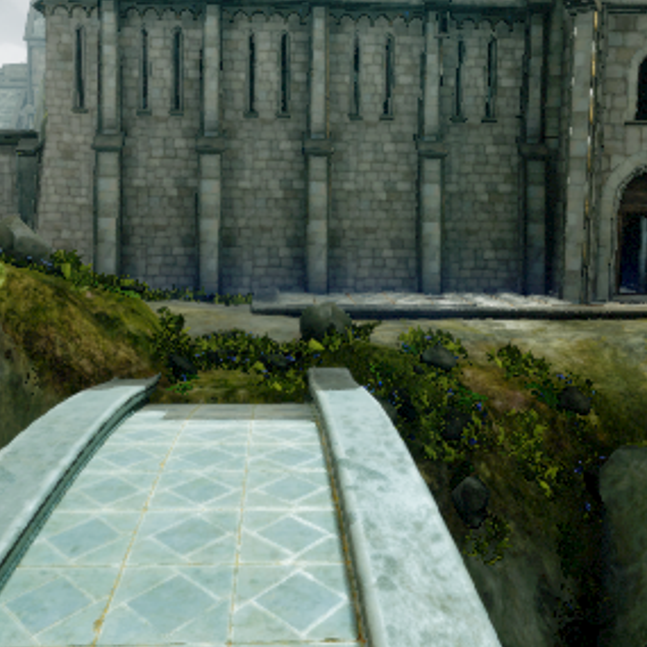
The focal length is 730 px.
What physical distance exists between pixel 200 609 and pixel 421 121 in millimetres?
18871

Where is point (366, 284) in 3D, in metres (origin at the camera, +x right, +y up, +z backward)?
(1.32, 1.27, -22.45)

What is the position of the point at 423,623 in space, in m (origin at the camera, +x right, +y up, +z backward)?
(0.59, -1.75, -4.48)

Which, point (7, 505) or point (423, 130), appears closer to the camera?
point (7, 505)

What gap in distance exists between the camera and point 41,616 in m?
5.02

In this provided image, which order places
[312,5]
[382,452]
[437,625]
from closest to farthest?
1. [437,625]
2. [382,452]
3. [312,5]

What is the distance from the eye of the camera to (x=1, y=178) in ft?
95.7

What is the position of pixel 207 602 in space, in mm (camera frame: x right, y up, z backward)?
(-802, -1898, -5201)

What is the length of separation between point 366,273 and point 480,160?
5.01m

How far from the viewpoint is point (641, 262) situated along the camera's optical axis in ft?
76.5

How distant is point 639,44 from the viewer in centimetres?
1990

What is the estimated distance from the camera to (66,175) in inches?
846

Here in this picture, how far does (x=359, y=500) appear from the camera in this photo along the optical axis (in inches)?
236

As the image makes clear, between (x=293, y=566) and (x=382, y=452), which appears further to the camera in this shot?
(x=382, y=452)

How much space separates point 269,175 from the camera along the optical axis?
71.8 ft

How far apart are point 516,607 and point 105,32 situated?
60.0 feet

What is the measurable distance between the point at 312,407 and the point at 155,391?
8.26ft

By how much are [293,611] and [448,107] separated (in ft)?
63.7

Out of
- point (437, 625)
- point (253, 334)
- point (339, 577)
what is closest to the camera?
point (437, 625)

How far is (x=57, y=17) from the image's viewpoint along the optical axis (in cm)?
2076

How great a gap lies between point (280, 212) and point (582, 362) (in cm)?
1019

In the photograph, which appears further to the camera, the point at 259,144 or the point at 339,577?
the point at 259,144

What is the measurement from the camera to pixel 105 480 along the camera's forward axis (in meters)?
7.15
